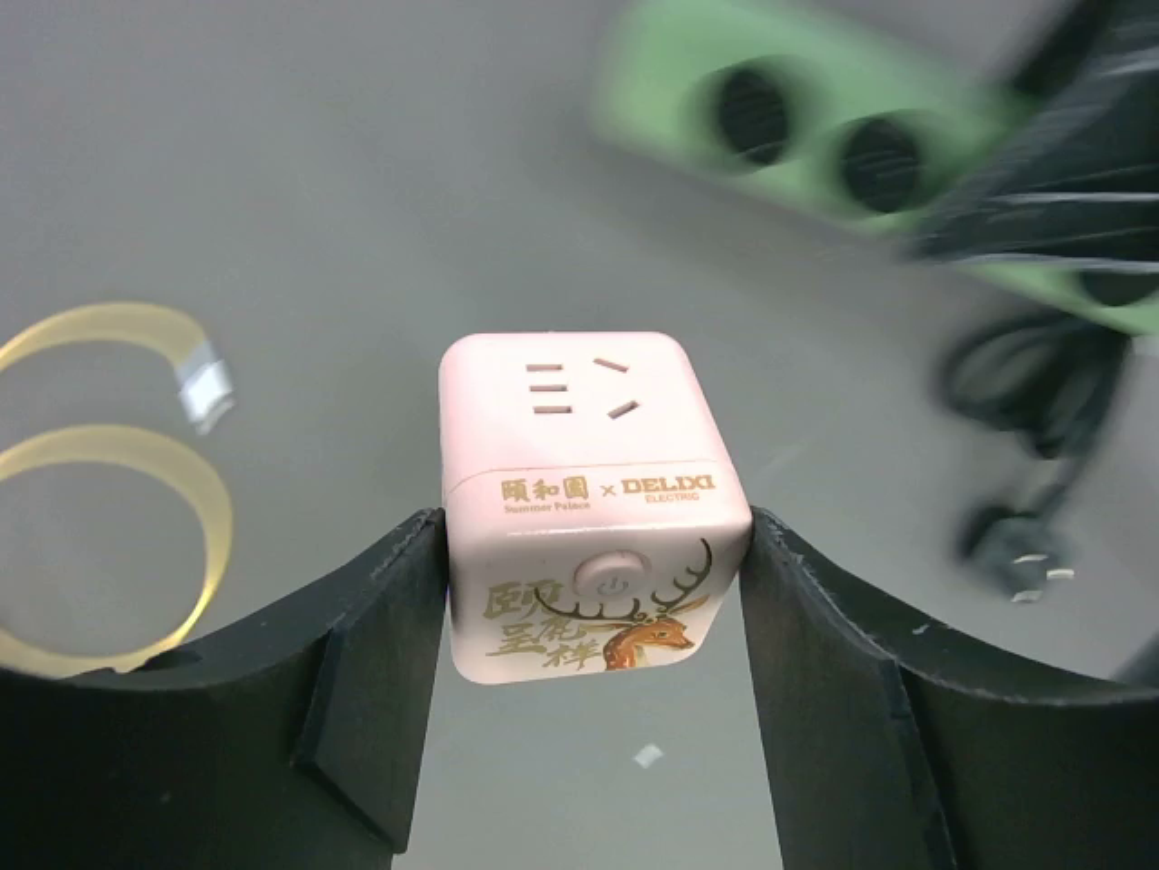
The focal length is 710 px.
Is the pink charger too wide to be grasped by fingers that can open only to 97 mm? No
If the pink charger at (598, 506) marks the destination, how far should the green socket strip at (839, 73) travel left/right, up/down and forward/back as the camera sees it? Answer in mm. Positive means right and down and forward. (-76, 125, -99)
